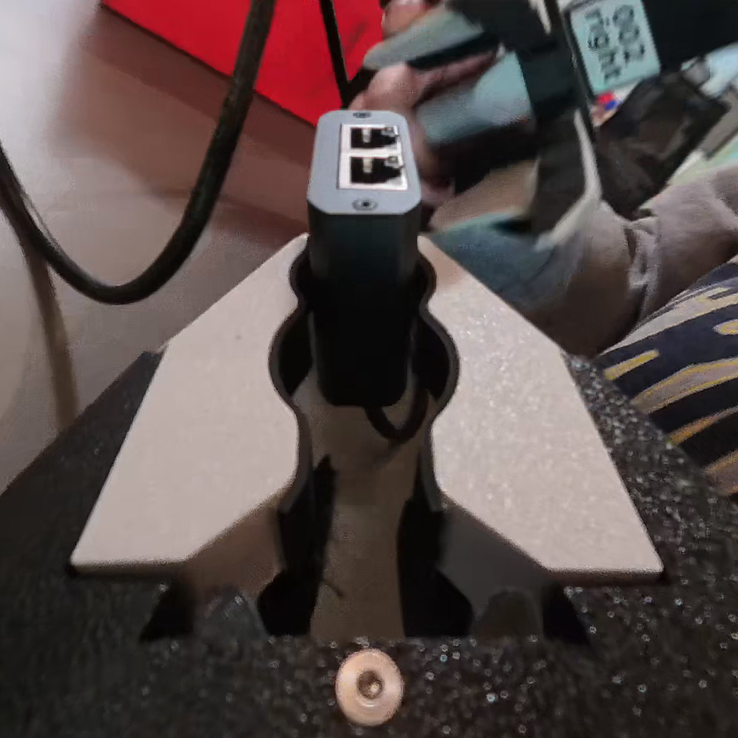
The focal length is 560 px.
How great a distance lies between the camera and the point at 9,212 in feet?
0.60

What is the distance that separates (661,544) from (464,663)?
2.9 cm

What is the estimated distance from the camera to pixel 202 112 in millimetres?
301

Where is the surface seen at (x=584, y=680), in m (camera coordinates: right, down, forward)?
(0.019, 0.027, 0.054)

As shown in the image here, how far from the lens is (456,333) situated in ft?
0.32

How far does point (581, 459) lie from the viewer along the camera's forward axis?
0.254 ft

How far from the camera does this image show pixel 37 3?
0.26 metres

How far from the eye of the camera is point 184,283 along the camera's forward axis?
0.22 m

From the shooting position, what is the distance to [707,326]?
0.25 meters

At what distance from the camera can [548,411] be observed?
0.275 feet

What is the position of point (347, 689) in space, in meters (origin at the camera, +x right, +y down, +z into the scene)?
(-0.002, 0.028, 0.055)

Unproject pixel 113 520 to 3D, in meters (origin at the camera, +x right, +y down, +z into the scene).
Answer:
(-0.031, 0.017, 0.069)

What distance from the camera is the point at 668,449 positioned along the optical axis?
0.08 meters
